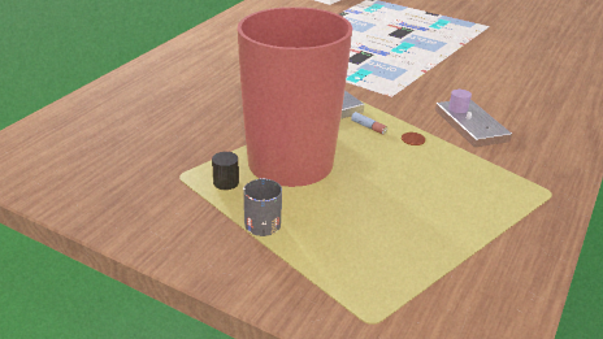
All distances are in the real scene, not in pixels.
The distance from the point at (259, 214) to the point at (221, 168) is 7.8 centimeters.
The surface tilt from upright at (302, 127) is 3°.
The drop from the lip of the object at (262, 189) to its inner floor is 3.6 centimeters.
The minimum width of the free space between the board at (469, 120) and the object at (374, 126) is 7.7 centimeters.
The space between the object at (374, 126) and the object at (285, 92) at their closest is 6.5 centimeters.
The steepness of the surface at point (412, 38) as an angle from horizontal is 0°.
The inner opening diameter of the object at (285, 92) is 9.6 centimeters.
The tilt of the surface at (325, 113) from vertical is 3°.
